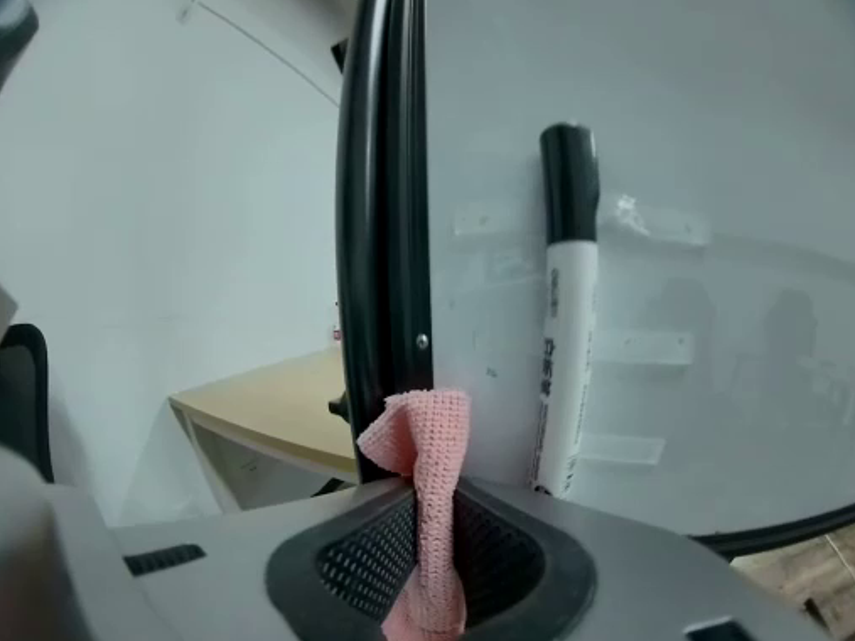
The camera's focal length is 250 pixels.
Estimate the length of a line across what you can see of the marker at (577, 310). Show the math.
True span ≈ 1.5 cm
Edge pixels: (547, 310), (595, 311)
Span in the image = √((595 − 547)² + (311 − 310)²) = 48 px
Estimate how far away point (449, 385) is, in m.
0.101
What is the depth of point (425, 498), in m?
0.069
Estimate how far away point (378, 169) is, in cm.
8.4
